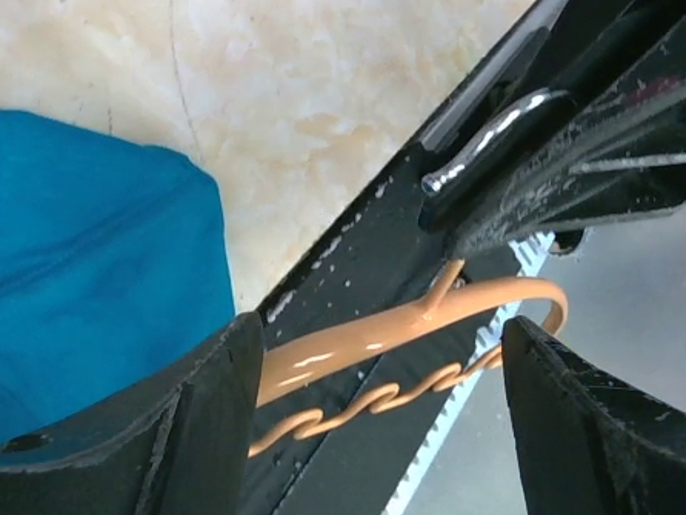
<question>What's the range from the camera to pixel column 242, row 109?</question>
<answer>30.1 centimeters</answer>
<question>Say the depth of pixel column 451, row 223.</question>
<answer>14.9 centimeters</answer>
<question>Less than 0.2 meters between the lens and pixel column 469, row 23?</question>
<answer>nope</answer>
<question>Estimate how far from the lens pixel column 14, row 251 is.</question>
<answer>21.5 centimeters</answer>
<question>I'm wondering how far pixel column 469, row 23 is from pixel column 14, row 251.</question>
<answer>33.1 centimeters</answer>
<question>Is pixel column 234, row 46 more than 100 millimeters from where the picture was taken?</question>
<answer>yep</answer>
